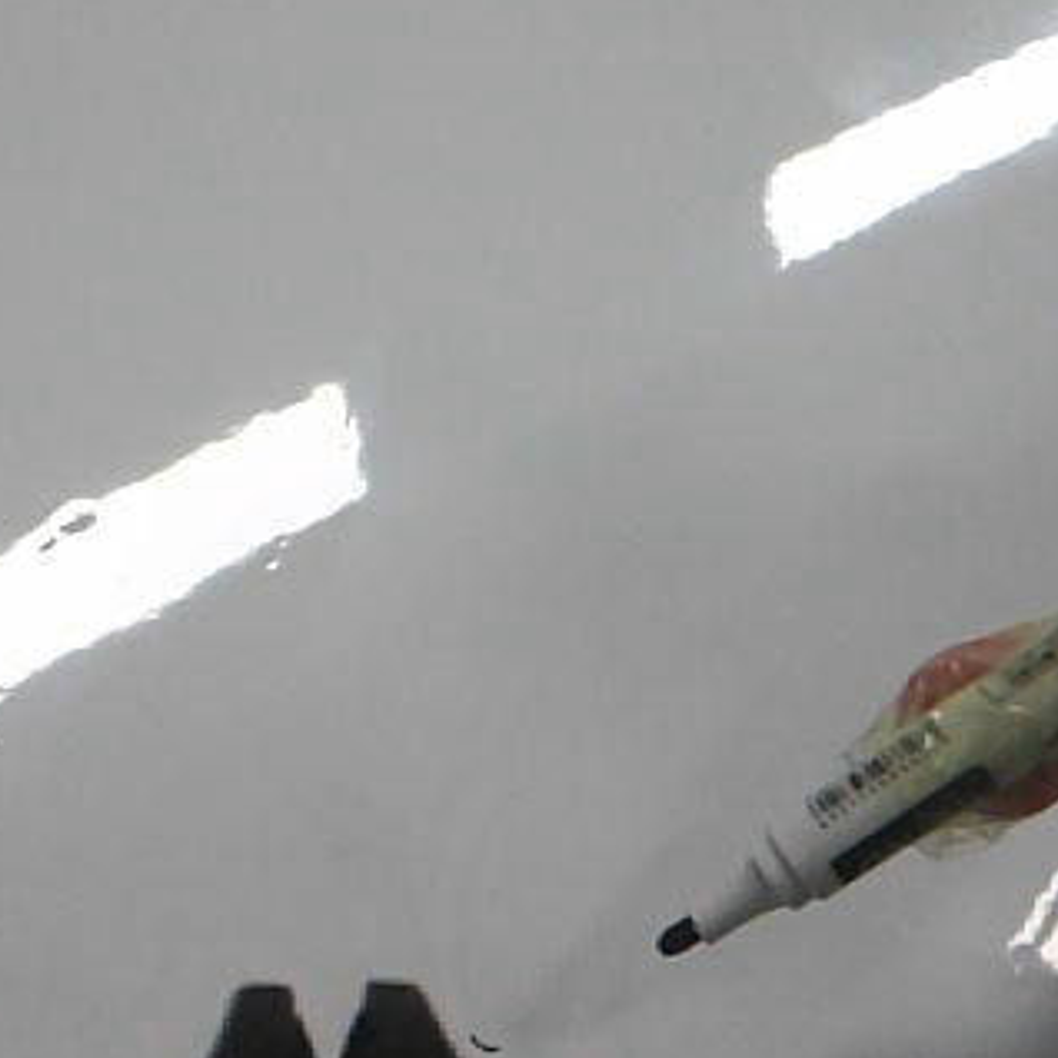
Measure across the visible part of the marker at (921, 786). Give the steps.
Actual size ≈ 1.5 cm
Opposite edges: (890, 736), (943, 820)
Size in pixels = √((943 − 890)² + (820 − 736)²) = 99 px
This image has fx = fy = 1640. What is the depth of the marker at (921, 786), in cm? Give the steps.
Distance = focal length × actual size / size in pixels = 1640 × 1.5 / 99 = 24.8 cm
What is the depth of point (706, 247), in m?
0.426
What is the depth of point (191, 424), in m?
0.364
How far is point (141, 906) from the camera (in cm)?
30.6
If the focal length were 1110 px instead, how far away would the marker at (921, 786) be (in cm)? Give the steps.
Distance = focal length × actual size / size in pixels = 1110 × 1.5 / 99 = 16.8 cm
